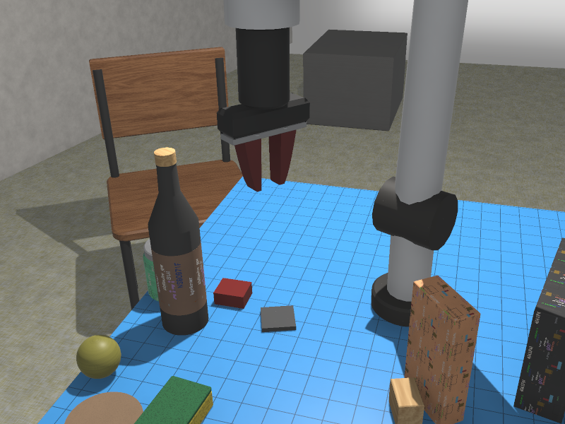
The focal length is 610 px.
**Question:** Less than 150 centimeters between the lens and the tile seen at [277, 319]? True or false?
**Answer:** true

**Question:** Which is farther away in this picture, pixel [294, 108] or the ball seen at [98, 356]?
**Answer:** ball seen at [98, 356]

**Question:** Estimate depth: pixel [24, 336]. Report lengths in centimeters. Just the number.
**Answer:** 204.7

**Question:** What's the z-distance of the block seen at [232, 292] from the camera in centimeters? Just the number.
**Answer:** 103.7

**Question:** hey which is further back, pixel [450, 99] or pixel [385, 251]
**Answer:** pixel [385, 251]

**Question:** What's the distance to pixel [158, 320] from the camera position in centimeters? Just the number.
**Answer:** 101.5

